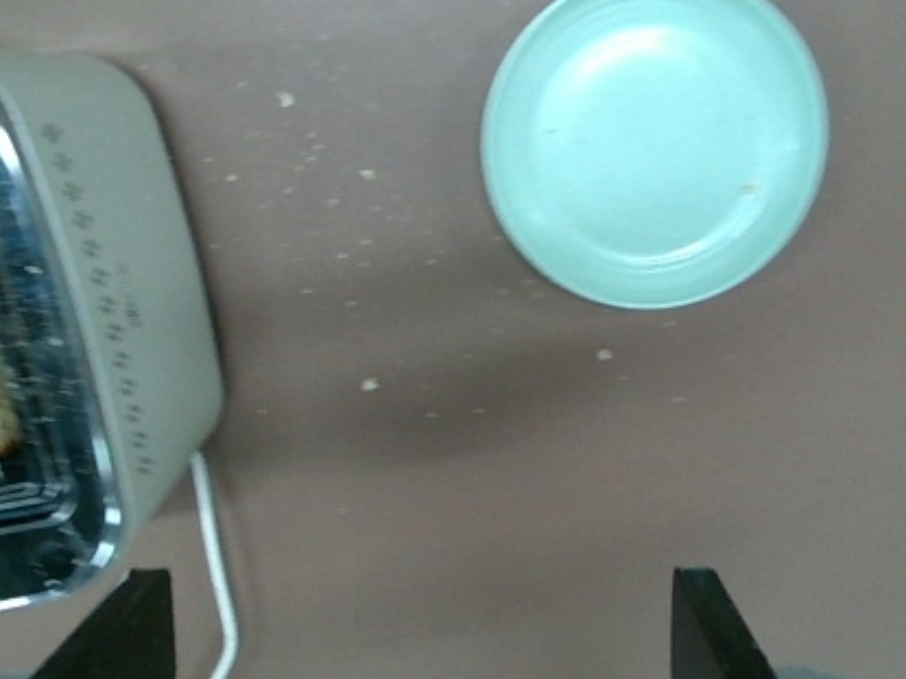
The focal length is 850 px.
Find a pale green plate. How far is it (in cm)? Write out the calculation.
Position in the image: (653, 138)
Opposite edges: (481, 137), (828, 137)
Apparent size = 828 − 481 = 347 px
Actual size ≈ 20.4 cm
Depth = focal length × actual size ÷ apparent size = 850 × 20.4 ÷ 347 = 50.0 cm
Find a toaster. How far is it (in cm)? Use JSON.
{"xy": [125, 282], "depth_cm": 40.1}
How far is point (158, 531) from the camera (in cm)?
56.2
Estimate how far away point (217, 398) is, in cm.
51.4
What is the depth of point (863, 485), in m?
0.567
